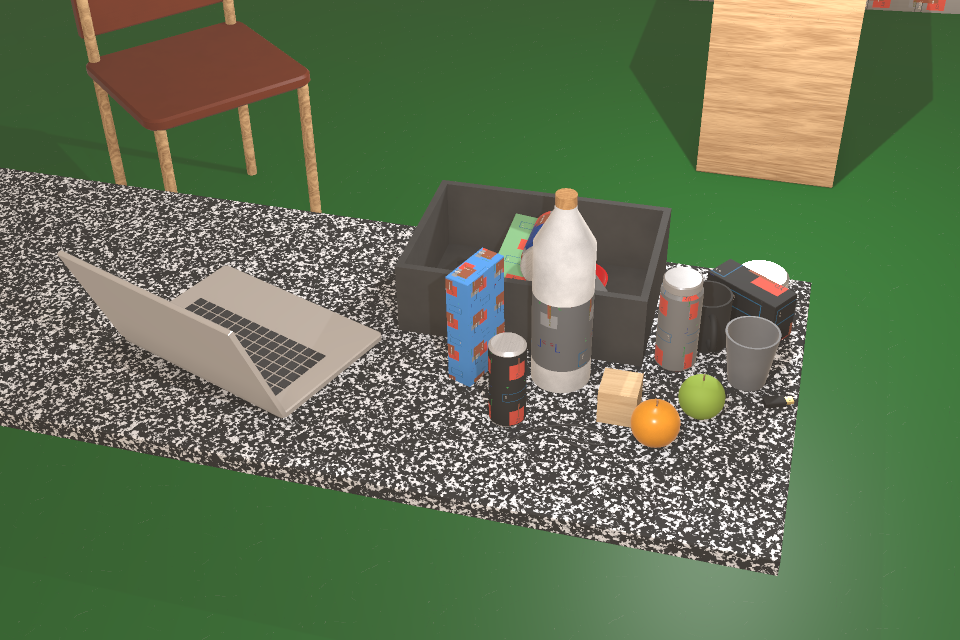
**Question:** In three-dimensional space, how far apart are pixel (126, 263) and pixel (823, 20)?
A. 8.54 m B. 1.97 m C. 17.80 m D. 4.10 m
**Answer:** B.

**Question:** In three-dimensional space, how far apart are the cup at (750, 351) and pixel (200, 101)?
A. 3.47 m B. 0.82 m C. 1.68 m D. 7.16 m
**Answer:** C.

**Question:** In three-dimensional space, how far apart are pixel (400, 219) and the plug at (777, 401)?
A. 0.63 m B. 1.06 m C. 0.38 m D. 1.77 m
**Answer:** D.

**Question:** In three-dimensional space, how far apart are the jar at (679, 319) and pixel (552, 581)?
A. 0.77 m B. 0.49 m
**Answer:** A.

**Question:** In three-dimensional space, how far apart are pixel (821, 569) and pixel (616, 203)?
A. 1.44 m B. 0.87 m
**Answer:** B.

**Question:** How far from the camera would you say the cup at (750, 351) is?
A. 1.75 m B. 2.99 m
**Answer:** A.

